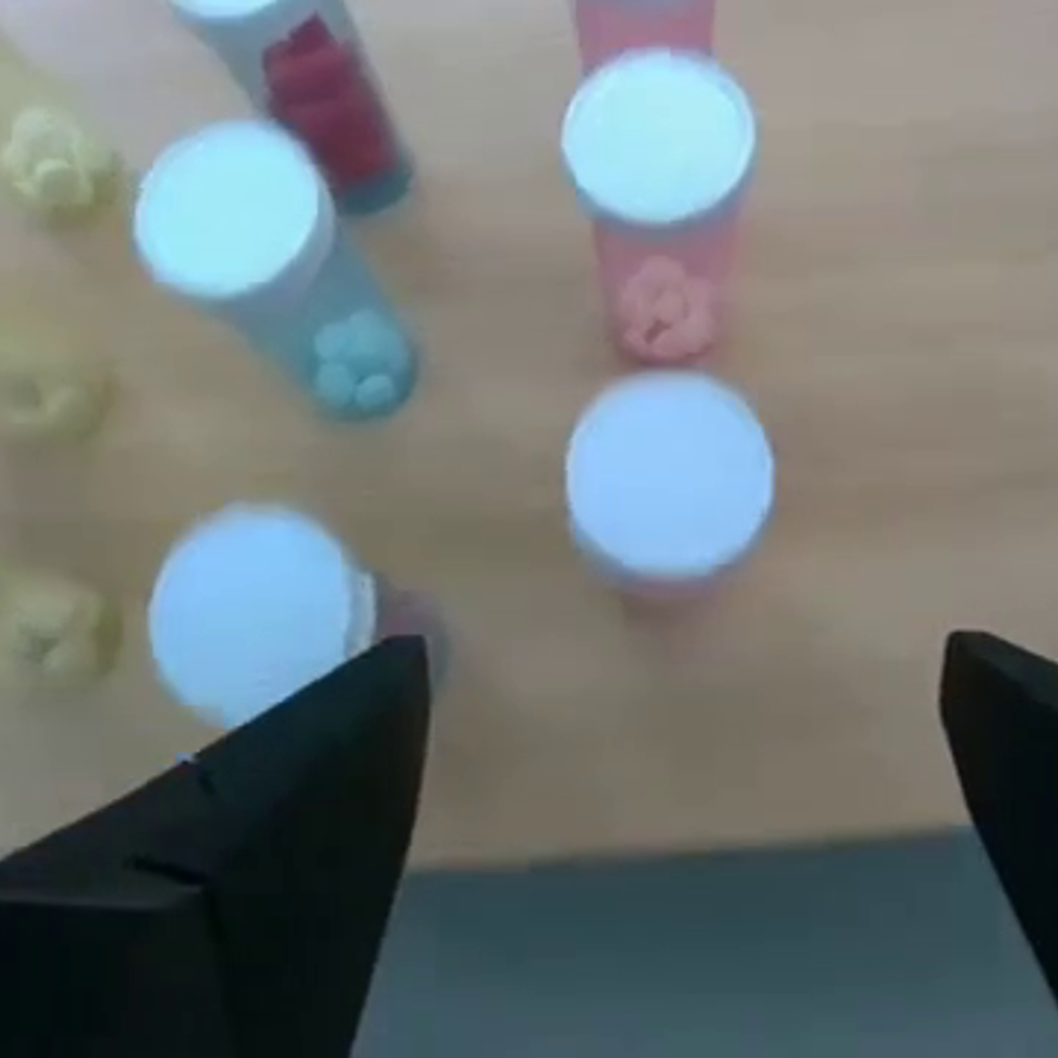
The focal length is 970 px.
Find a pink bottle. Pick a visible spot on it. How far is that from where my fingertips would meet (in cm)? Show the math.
Where the fingertips would meet: pixel (711, 691), depth: about 10.9 cm
Pink bottle: pixel (671, 483), depth: about 13.4 cm
Ahead = object depth - fingertip depth = 13.4 - 10.9 = 2.5 cm
Right of the fingertips: about -0.3 cm
Down from the fingertips: about -2.5 cm
Total distance = sqrt(ahead^2 + right^2 + down^2) = sqrt(2.5^2 + (-0.3)^2 + (-2.5)^2) = 3.5 cm
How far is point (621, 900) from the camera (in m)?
0.23
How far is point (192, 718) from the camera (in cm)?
18.2
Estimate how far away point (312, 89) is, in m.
0.16
